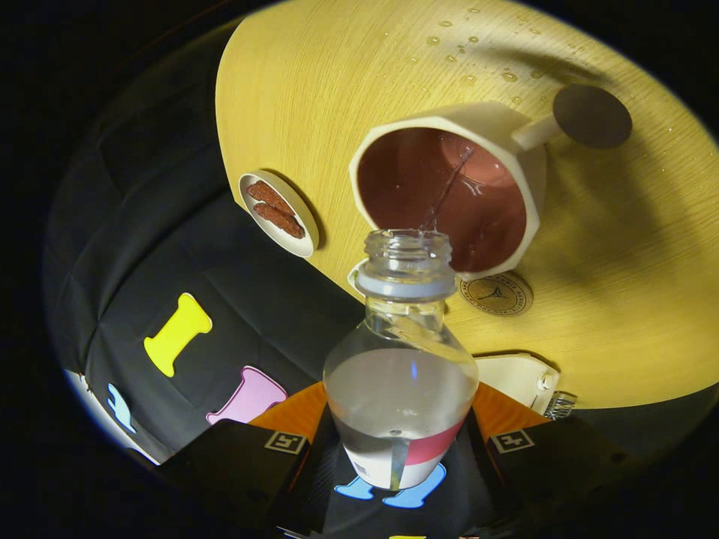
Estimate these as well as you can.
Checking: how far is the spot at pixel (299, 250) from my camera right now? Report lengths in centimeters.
approx. 48.9 centimetres
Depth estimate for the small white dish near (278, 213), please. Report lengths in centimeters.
approx. 41.9 centimetres
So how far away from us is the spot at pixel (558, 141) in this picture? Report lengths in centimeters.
approx. 10.7 centimetres
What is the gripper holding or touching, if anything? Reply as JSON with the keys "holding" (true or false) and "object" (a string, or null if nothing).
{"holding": true, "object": "clear plastic bottle"}
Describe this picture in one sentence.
A wrist or gripper camera looks down as a clear plastic bottle pours liquid into a cream-coloured pot with a reddish-brown inside, on a light wood-grain table with a small dish and a round printed disc nearby.
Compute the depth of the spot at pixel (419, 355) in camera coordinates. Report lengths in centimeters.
approx. 8.0 centimetres
